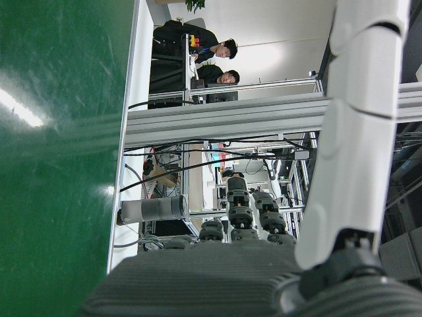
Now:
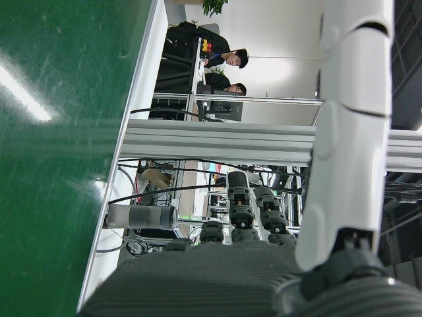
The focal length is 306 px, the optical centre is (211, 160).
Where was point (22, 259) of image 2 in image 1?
[59, 217]
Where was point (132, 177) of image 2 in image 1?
[140, 174]
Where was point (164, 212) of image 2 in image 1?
[174, 202]
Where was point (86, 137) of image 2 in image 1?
[95, 119]
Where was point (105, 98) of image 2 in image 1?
[106, 86]
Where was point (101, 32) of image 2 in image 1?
[96, 28]
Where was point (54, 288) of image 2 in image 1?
[87, 247]
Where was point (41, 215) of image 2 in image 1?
[69, 183]
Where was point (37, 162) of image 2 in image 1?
[60, 137]
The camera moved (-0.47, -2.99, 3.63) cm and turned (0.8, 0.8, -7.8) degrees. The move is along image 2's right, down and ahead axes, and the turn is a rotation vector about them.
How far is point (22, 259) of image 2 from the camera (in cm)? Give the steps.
Same point in image 1: (59, 217)
Lens distortion: small
With the camera's turn undone = (59, 217) rotated by (-0.8, -0.8, 7.8) degrees = (47, 200)
Parallax in y = 200 − 259 = -59 px
Pixels from centre = 200 − 160 = 40 px
Depth = (focal length × move down − pixels from centre × move ahead) / parallax = (306 × (-2.99) − 40 × 3.63) / (-59) = (-914.94 − 145.2) / (-59) = -1060.14 / (-59) = 18.0 cm
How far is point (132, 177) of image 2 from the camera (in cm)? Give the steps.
Same point in image 1: (140, 174)
Lens distortion: small
With the camera's turn undone = (140, 174) rotated by (-0.8, -0.8, 7.8) degrees = (134, 168)
Parallax in y = 168 − 177 = -9 px, too small to triangulate
Depth by eye ≈ 111.5 cm
